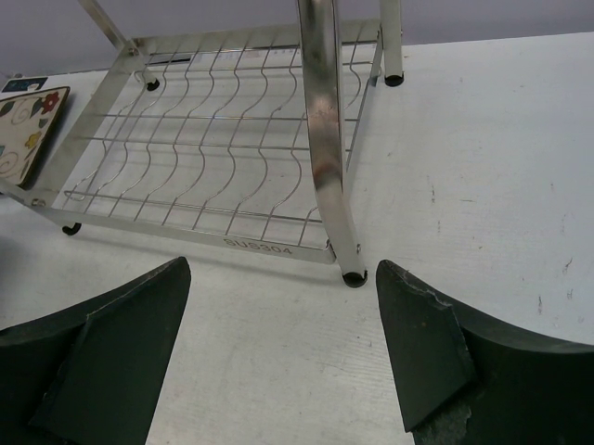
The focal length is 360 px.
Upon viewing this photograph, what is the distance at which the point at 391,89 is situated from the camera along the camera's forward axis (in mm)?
446

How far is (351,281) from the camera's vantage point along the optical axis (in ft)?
1.112

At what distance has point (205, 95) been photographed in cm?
53.5

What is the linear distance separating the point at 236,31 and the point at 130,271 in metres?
0.337

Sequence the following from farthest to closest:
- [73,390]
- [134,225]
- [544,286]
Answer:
[134,225] > [544,286] > [73,390]

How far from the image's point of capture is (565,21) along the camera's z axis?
1.396 feet

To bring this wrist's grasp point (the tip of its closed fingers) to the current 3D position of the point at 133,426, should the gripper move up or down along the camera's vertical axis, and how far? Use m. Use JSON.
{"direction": "down", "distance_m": 0.039}

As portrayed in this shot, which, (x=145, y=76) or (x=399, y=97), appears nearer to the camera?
(x=399, y=97)

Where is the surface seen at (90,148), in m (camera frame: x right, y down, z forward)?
(-0.316, -0.121, 0.551)

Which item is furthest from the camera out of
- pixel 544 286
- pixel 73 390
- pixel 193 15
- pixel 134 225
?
pixel 193 15

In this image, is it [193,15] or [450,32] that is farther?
[193,15]

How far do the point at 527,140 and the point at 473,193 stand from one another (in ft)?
0.272

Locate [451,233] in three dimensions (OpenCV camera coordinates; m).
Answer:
(0.146, 0.005, 0.342)

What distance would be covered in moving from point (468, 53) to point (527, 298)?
309mm

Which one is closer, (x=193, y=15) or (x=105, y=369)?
(x=105, y=369)

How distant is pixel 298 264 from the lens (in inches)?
14.50

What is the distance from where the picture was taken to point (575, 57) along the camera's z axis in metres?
0.398

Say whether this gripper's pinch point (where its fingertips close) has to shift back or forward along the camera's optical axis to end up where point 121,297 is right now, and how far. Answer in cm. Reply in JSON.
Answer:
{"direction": "back", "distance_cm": 5.0}

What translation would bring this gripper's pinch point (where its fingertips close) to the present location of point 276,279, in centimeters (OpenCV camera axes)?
(-1.5, 3.5, 21.7)

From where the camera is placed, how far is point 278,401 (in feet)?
1.024

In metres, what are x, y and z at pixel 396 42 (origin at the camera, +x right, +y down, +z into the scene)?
(0.110, -0.206, 0.399)

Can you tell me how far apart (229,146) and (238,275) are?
0.590ft

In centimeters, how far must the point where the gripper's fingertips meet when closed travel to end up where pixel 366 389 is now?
20.0

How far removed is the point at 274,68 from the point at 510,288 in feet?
1.353

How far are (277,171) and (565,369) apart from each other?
1.310 ft

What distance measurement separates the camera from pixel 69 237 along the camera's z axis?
1.552ft

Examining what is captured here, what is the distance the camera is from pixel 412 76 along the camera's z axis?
0.448m
